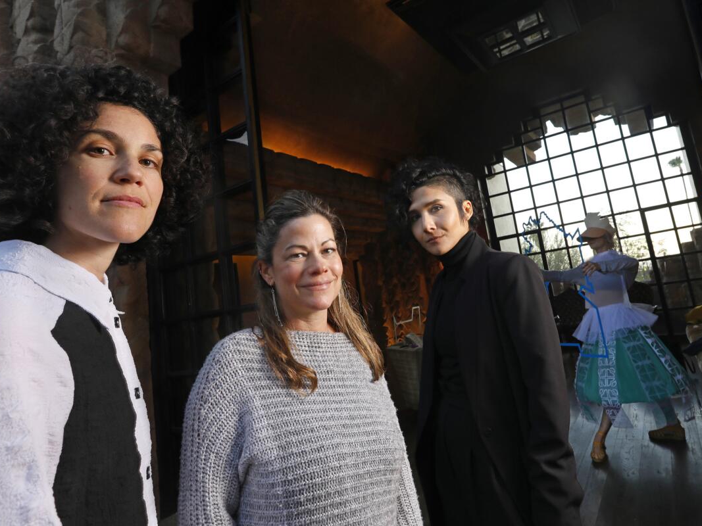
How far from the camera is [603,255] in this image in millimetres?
3205

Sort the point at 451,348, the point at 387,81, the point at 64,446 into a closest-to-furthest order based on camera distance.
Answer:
the point at 64,446 < the point at 451,348 < the point at 387,81

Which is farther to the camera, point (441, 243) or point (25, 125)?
point (441, 243)

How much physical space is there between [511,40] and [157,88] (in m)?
4.20

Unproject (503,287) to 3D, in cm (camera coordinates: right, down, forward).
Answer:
(53, 8, 133)

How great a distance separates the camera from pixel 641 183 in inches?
278

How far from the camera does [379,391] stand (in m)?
1.23

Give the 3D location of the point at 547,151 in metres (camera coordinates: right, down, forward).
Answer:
(4.05, -2.29, 7.92)

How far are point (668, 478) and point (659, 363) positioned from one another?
0.78m

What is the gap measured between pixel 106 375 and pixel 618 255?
3596 mm

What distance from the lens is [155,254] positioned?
114 centimetres

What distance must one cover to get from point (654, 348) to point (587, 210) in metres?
5.31

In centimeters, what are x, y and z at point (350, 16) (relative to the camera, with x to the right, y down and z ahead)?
(0, -326, 519)

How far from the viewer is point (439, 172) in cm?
164

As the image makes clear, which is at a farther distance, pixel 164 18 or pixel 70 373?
pixel 164 18

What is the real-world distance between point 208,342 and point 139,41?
1825mm

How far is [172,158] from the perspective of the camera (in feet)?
3.41

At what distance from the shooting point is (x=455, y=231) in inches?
62.1

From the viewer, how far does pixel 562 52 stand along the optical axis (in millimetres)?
7189

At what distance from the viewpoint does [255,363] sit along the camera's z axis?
41.1 inches

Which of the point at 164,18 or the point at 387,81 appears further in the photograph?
the point at 387,81

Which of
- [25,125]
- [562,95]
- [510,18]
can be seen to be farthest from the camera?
[562,95]

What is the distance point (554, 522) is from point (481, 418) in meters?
0.33
